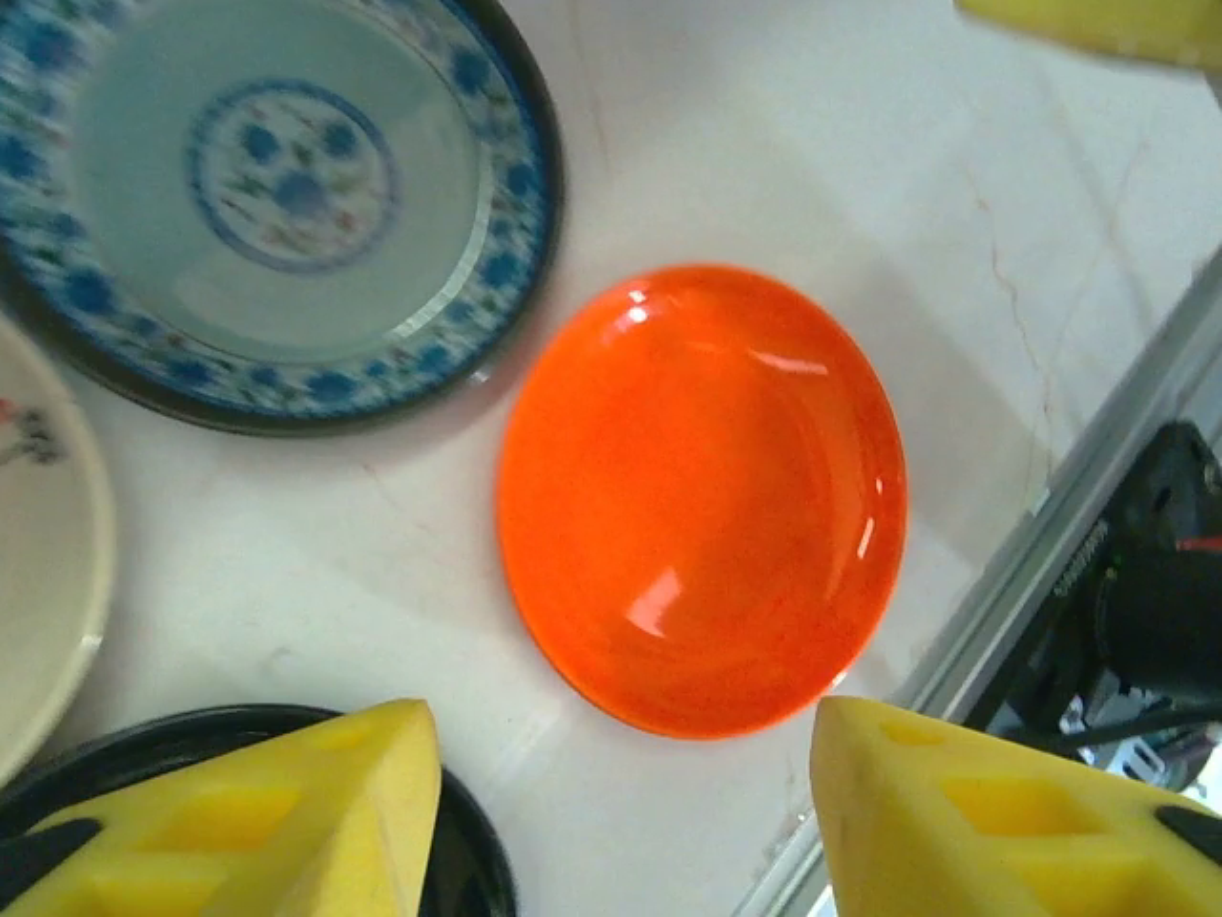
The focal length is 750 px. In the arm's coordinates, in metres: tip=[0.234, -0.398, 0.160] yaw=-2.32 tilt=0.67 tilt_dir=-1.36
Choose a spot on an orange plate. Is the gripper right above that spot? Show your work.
Orange plate: at (701, 491)
Going straight down, the gripper lands at: (428, 617)
Error right in the image ≈ 0.088 m
Error up in the image ≈ 0.037 m
Image right, in the arm's axes = (cos(yaw), sin(yaw)) = (cos(-2.32), sin(-2.32)) = (-0.681, -0.732)
Image up, in the arm's axes = (-sin(yaw), cos(yaw)) = (0.732, -0.681)
Move = error right × image right + error up × image up = 0.088 × (-0.681, -0.732) + 0.037 × (0.732, -0.681) = (-0.033, -0.090) m
Goal = tip + move = (0.234, -0.398) + (-0.033, -0.090) = (0.201, -0.488) m
Distance to move = √((-0.033)² + (-0.090)²) = 0.096 m
Lined up (within 0.02 m)? 0.096 ≥ 0.02, so no
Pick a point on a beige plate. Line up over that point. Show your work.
Beige plate: at (58, 505)
Going straight down, the gripper lands at: (428, 617)
Error right in the image ≈ -0.089 m
Error up in the image ≈ 0.033 m
Image right, in the arm's axes = (cos(yaw), sin(yaw)) = (cos(-2.32), sin(-2.32)) = (-0.681, -0.732)
Image up, in the arm's axes = (-sin(yaw), cos(yaw)) = (0.732, -0.681)
Move = error right × image right + error up × image up = -0.089 × (-0.681, -0.732) + 0.033 × (0.732, -0.681) = (0.085, 0.043) m
Goal = tip + move = (0.234, -0.398) + (0.085, 0.043) = (0.319, -0.355) m
Distance to move = √(0.085² + 0.043²) = 0.095 m
Lined up before moving (within 0.02 m)? 0.095 ≥ 0.02, so no
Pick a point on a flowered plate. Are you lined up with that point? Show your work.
Flowered plate: at (281, 209)
Going straight down, the gripper lands at: (428, 617)
Error right in the image ≈ -0.043 m
Error up in the image ≈ 0.113 m
Image right, in the arm's axes = (cos(yaw), sin(yaw)) = (cos(-2.32), sin(-2.32)) = (-0.681, -0.732)
Image up, in the arm's axes = (-sin(yaw), cos(yaw)) = (0.732, -0.681)
Move = error right × image right + error up × image up = -0.043 × (-0.681, -0.732) + 0.113 × (0.732, -0.681) = (0.112, -0.045) m
Goal = tip + move = (0.234, -0.398) + (0.112, -0.045) = (0.346, -0.443) m
Distance to move = √(0.112² + (-0.045)²) = 0.121 m
Lined up (within 0.02 m)? 0.121 ≥ 0.02, so no
